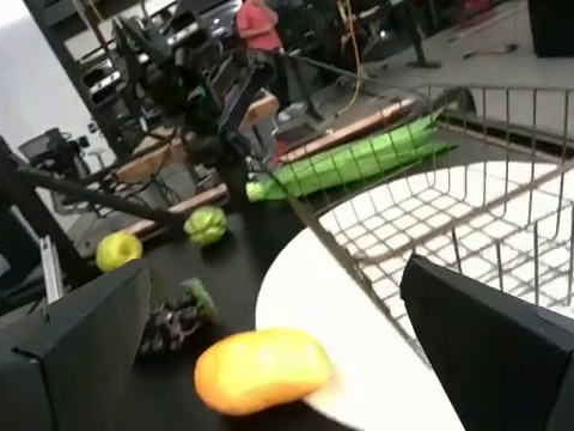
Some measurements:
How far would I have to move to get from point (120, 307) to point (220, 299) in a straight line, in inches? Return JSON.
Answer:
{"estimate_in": 15.9}
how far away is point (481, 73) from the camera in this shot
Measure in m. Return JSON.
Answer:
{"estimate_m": 3.418}
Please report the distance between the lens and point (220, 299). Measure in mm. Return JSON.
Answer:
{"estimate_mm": 473}
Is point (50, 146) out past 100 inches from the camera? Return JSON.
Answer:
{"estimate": false}
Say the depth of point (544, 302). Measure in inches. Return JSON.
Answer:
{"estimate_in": 11.8}
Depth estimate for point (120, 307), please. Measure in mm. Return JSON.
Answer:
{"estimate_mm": 82}
